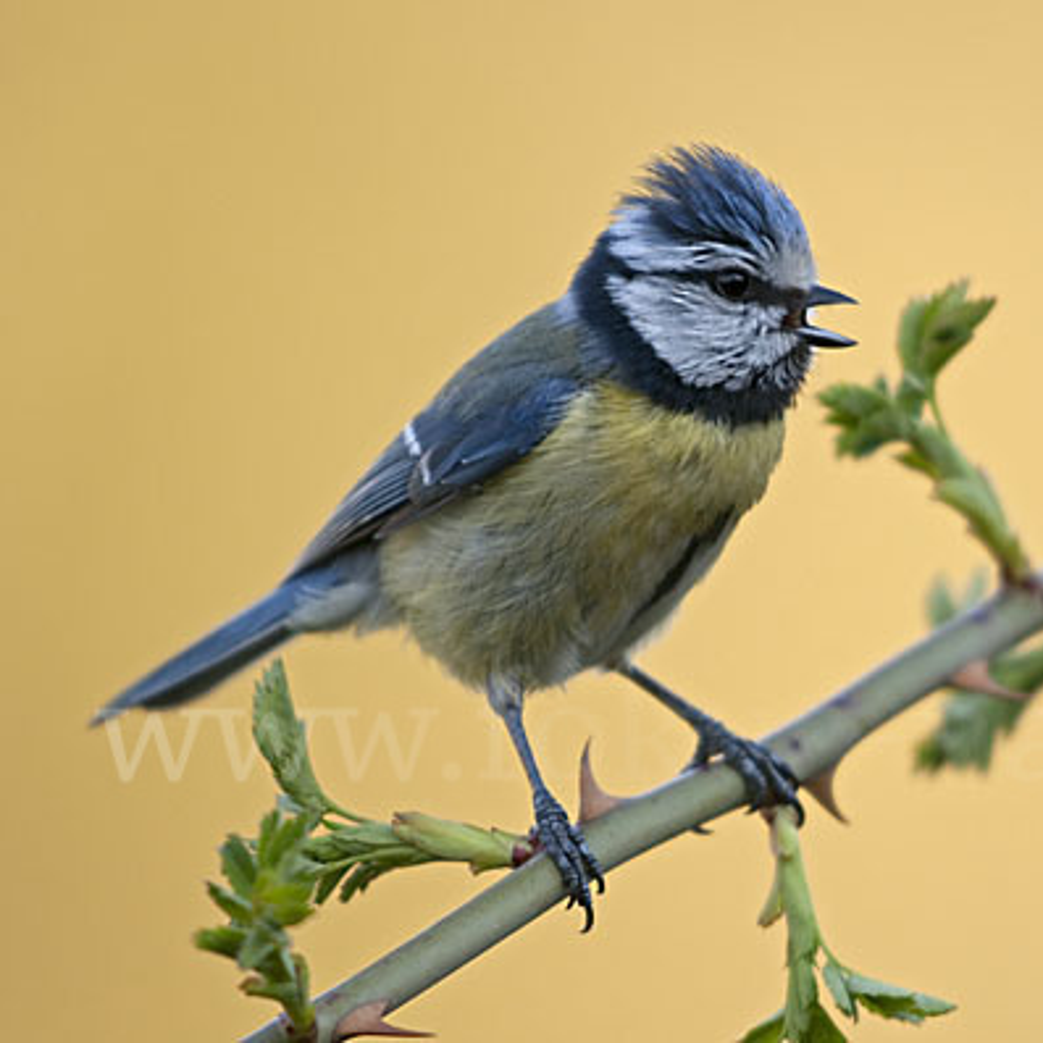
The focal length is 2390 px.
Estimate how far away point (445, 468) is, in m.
0.299
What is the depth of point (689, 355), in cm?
28.2
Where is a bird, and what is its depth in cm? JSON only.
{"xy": [571, 476], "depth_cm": 28.5}
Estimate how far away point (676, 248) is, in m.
0.275
